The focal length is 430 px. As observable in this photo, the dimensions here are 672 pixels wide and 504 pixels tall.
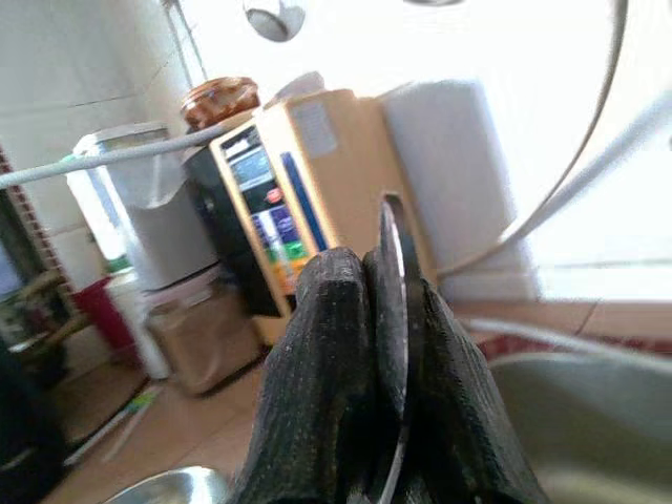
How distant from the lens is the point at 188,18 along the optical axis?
711mm

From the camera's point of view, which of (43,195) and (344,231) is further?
(43,195)

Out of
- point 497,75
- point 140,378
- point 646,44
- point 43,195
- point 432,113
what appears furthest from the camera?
point 43,195

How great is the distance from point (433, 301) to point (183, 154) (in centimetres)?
55.5

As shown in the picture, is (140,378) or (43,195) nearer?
(140,378)

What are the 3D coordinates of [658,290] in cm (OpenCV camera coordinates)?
(29.4, 3.9, 37.9)

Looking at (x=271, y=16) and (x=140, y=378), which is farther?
(x=140, y=378)

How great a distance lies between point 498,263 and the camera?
47.4 cm

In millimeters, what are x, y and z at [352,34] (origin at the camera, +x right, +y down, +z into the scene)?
(20, -259, 507)

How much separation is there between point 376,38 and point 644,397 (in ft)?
1.448

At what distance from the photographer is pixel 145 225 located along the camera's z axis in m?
0.526

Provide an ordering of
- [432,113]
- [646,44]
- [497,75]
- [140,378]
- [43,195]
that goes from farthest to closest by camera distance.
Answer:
[43,195], [140,378], [432,113], [497,75], [646,44]

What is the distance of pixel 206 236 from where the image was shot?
56.9 cm

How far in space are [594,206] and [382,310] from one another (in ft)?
1.320

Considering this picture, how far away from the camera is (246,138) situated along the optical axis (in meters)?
0.436

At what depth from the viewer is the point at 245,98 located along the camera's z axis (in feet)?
1.754

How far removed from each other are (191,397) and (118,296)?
195 mm

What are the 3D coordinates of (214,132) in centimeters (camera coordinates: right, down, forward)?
(-14.6, -13.8, 50.5)

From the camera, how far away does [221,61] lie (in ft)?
2.267

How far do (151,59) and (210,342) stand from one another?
0.613 meters

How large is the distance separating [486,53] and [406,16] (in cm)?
10.3

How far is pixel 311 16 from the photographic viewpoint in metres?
0.542

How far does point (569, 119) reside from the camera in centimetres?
38.0
